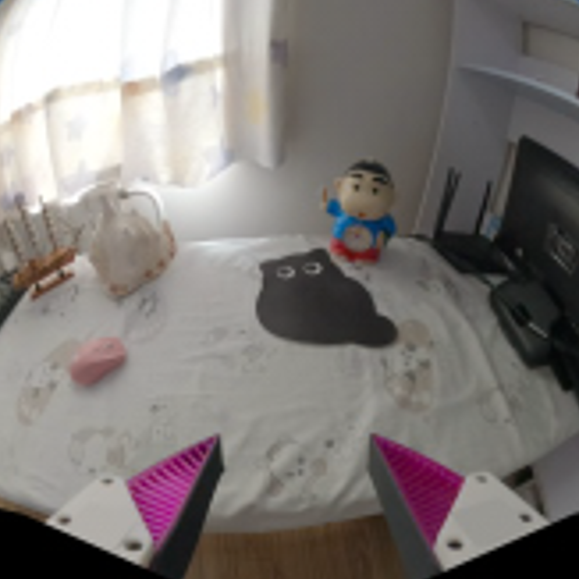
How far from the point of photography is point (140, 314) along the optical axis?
487mm

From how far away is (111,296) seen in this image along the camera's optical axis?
1.681 ft

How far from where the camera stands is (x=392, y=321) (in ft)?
1.542

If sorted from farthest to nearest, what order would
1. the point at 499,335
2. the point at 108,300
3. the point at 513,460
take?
the point at 108,300
the point at 499,335
the point at 513,460

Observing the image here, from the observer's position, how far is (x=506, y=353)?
0.413 m

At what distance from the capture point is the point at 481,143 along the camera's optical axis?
2.180 ft

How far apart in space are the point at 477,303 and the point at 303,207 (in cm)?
53.4

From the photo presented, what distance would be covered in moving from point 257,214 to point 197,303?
1.453 feet

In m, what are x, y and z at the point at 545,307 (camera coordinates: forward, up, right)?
(0.446, -0.018, 0.493)

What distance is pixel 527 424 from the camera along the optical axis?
0.313m

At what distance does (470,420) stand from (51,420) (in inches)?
23.33

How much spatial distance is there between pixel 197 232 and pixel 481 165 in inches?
33.92

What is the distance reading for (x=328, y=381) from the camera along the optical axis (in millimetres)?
391

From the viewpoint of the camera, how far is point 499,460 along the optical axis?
0.929 feet

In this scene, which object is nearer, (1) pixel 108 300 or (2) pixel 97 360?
(2) pixel 97 360

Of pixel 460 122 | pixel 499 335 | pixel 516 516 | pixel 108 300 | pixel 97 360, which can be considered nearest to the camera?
pixel 516 516

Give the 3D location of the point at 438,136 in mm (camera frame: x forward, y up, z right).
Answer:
(686, 420, 389)

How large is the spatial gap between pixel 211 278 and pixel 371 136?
537 mm

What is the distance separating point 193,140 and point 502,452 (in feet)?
2.577

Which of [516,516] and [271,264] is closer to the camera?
[516,516]

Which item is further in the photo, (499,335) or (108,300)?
(108,300)

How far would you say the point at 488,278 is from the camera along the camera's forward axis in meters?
0.558

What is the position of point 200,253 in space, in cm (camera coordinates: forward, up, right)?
(62.2, 7.6, -18.2)
